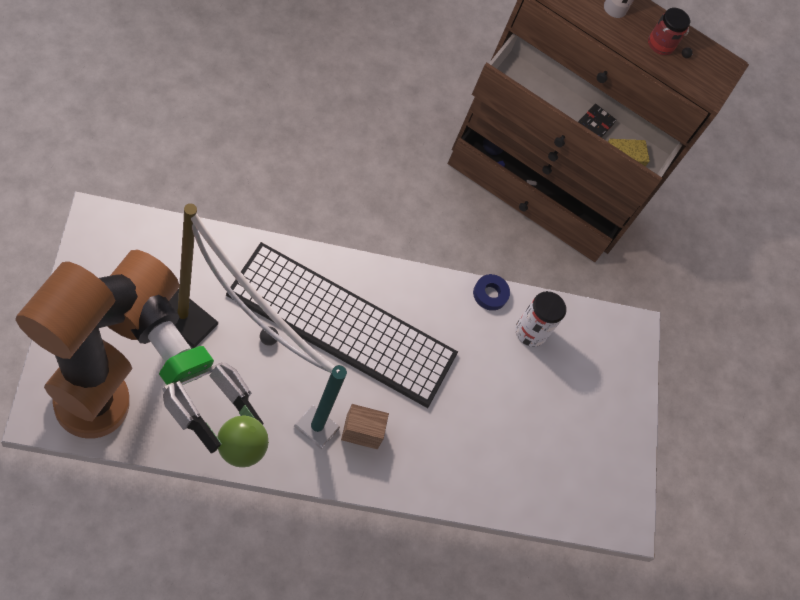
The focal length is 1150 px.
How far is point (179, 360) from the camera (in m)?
1.759
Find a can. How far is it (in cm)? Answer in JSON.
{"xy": [540, 318], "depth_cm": 213.6}
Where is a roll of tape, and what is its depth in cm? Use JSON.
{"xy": [488, 300], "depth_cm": 224.4}
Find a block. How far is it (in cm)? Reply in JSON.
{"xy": [365, 426], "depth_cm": 203.8}
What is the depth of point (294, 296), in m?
2.167
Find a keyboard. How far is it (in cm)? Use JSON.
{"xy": [347, 325], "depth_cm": 216.4}
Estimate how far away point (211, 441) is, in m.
1.718
